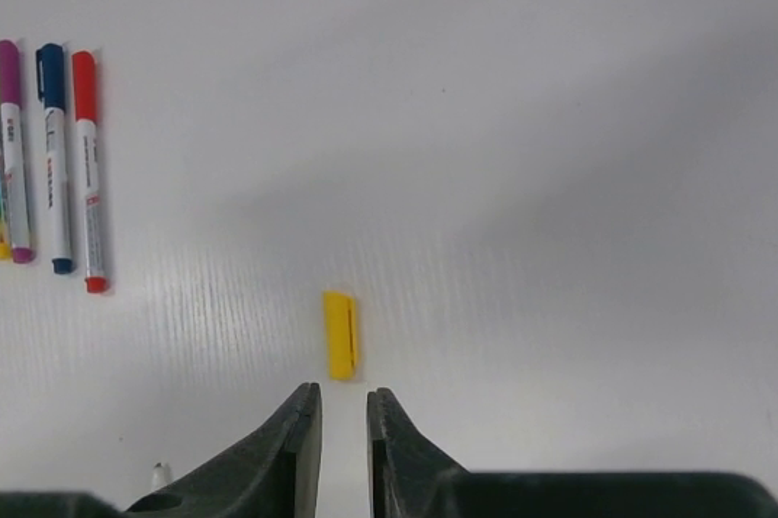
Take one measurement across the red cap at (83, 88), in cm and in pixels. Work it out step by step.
Real size ≈ 4.0 cm
Endpoints: (82, 51), (85, 118)
Size in the image = √((85 - 82)² + (118 - 51)²) = 67 px
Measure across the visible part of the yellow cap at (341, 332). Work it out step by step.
Real size ≈ 4.0 cm
Endpoints: (339, 294), (345, 379)
Size in the image = √((345 - 339)² + (379 - 294)²) = 85 px
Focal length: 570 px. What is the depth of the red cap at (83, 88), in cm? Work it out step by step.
Distance from the camera = focal length · real size / size in the image = 570 · 4.0 / 67 = 34.0 cm
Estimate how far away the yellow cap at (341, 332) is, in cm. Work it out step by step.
Distance from the camera = focal length · real size / size in the image = 570 · 4.0 / 85 = 26.8 cm
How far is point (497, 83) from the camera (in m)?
0.260
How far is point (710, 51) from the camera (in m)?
0.234
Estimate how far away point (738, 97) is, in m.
0.229
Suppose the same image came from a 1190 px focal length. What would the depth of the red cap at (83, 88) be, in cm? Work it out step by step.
Distance from the camera = focal length · real size / size in the image = 1190 · 4.0 / 67 = 71.0 cm
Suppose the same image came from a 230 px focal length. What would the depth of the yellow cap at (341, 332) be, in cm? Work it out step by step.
Distance from the camera = focal length · real size / size in the image = 230 · 4.0 / 85 = 10.8 cm
